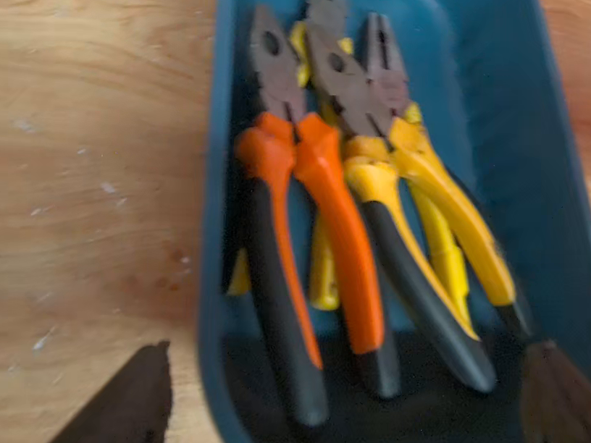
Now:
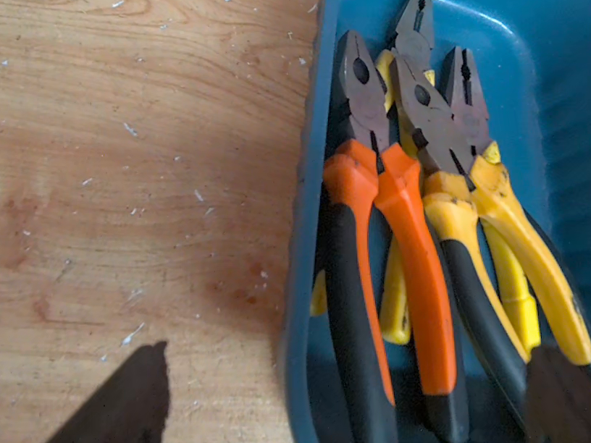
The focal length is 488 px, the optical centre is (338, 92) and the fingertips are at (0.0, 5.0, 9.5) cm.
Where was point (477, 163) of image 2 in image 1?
[395, 124]
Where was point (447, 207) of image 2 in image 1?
[366, 169]
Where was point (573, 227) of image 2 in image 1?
[493, 177]
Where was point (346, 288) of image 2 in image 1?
[266, 263]
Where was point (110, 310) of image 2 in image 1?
[15, 318]
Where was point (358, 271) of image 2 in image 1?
[276, 243]
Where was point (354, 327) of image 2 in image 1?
[276, 300]
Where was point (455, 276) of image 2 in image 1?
[379, 236]
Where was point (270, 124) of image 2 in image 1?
[182, 106]
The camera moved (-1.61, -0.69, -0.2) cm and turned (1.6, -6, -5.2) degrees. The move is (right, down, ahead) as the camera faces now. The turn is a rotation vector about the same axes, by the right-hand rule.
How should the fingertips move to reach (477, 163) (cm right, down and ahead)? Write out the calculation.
Match in image 1: (395, 124)
Lens distortion: small
With the camera's turn undone = (395, 124) rotated by (-1.6, 6, 5.2) degrees = (444, 146)
Shift in x = 444 - 477 = -33 px
Pixels from centre = 444 - 338 = 106 px
Depth = (focal length · move right - pixels from centre · move ahead) / shift = (488 · (-1.61) - 106 · (-0.2)) / (-33) = (-785.68 - (-21.2)) / (-33) = -764.48 / (-33) = 23.2 cm
Right of the camera ≈ 6.6 cm
Down from the camera ≈ 3.2 cm
Offset = (right, down, depth) - fingertips = (6.6, 3.2, 23.2) - (0.0, 5.0, 9.5) = (6.6, -1.8, 13.7) cm
Between the fingers? no
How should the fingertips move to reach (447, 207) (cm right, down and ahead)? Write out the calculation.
Match in image 1: (366, 169)
Lens distortion: small
With the camera's turn undone = (366, 169) rotated by (-1.6, 6, 5.2) degrees = (410, 189)
Shift in x = 410 - 447 = -37 px
Pixels from centre = 410 - 338 = 72 px
Depth = (focal length · move right - pixels from centre · move ahead) / shift = (488 · (-1.61) - 72 · (-0.2)) / (-37) = (-785.68 - (-14.4)) / (-37) = -771.28 / (-37) = 20.8 cm
Right of the camera ≈ 4.7 cm
Down from the camera ≈ 4.6 cm
Offset = (right, down, depth) - fingertips = (4.7, 4.6, 20.8) - (0.0, 5.0, 9.5) = (4.7, -0.4, 11.3) cm
Between the fingers? no
